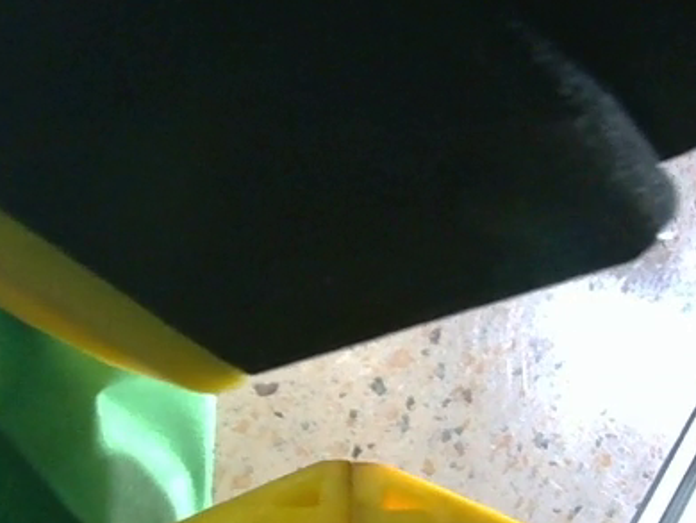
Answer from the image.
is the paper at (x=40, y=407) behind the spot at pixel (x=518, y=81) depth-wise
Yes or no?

Yes.

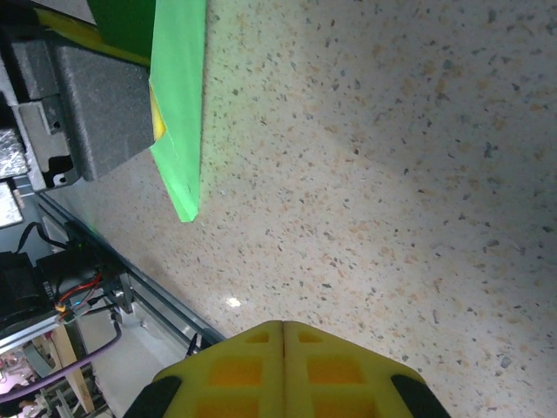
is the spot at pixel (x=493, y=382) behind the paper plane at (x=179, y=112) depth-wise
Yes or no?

No.

